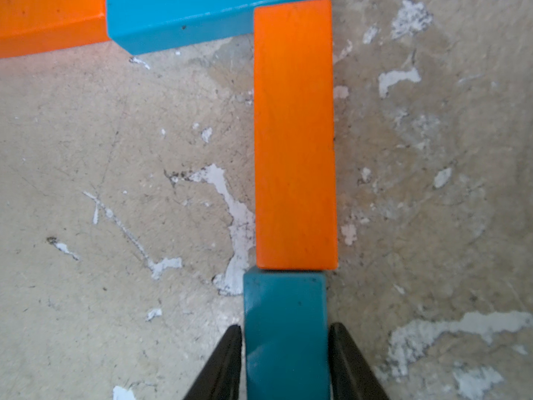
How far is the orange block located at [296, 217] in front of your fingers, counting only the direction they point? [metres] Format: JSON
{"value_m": 0.013}
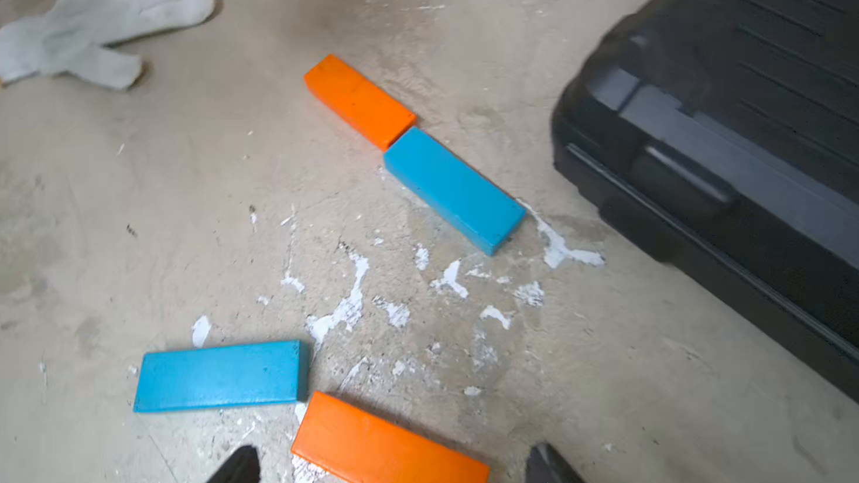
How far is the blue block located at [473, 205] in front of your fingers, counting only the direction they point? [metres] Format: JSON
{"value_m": 0.151}
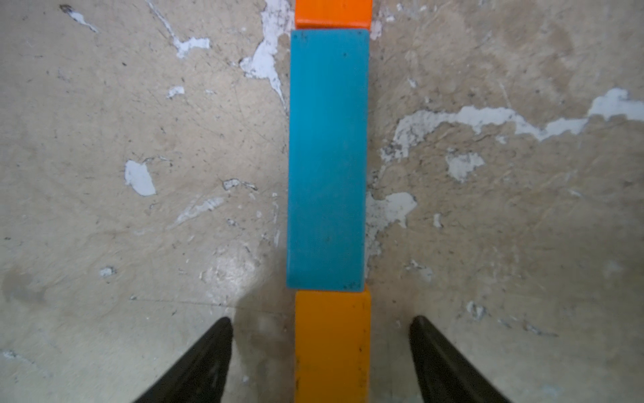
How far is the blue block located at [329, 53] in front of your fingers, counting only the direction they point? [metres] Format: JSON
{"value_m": 0.035}
